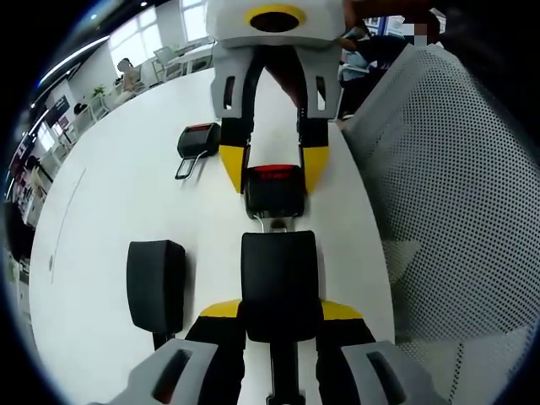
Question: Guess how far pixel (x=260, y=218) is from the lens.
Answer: 15.6 centimetres

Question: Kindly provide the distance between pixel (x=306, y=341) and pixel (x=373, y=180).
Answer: 19.2 centimetres

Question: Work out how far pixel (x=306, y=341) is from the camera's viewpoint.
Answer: 11.1 centimetres

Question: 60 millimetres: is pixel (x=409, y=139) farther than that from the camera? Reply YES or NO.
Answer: YES

